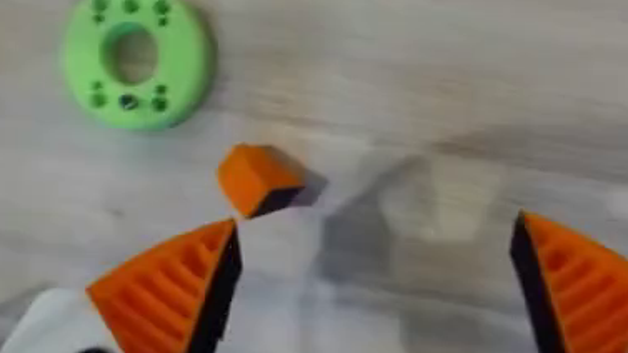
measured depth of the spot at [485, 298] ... 359 millimeters
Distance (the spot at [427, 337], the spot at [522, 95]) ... 157 millimeters
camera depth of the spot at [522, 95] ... 355 millimeters
